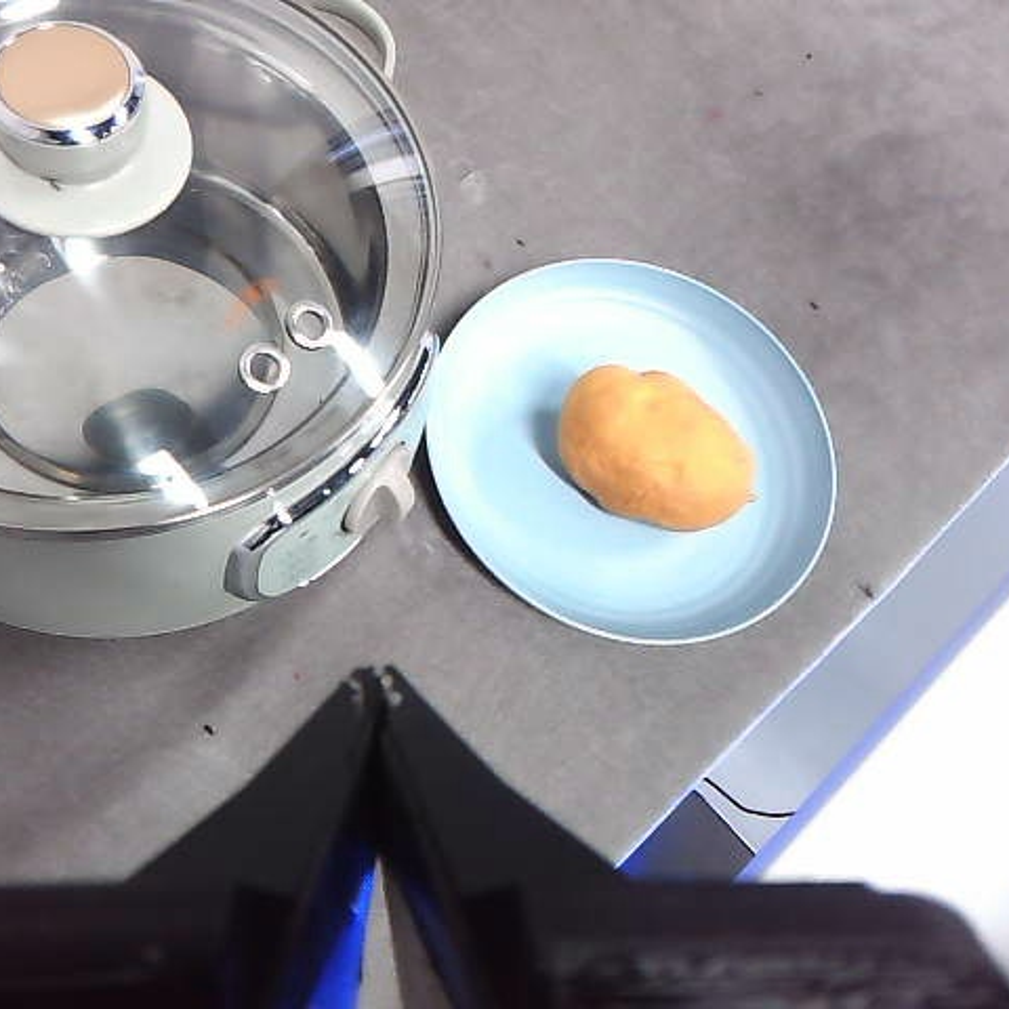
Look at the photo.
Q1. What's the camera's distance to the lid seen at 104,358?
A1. 40.9 cm.

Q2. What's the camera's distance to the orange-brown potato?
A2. 41.4 cm.

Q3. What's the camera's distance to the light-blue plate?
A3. 43.8 cm.

